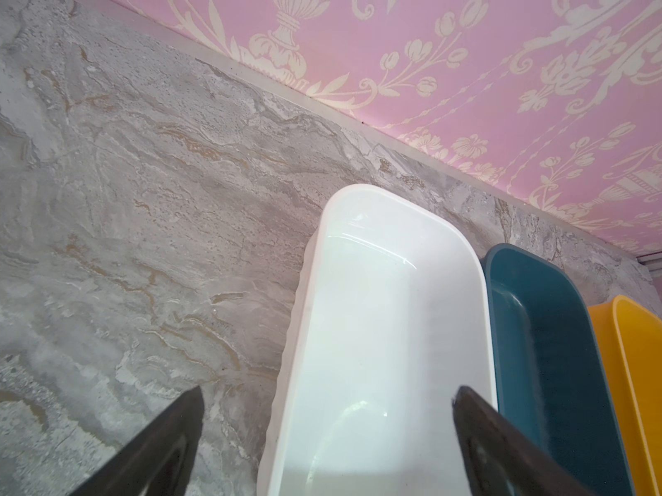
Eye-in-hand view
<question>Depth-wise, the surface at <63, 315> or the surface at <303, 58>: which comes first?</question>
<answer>The surface at <63, 315>.</answer>
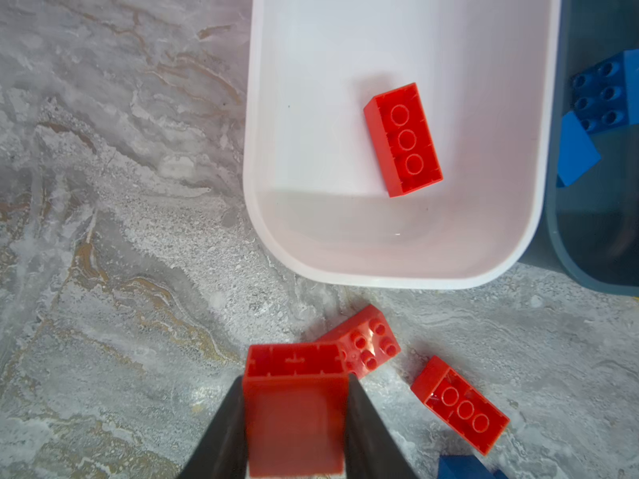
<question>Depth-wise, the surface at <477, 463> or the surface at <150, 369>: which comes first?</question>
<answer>The surface at <150, 369>.</answer>
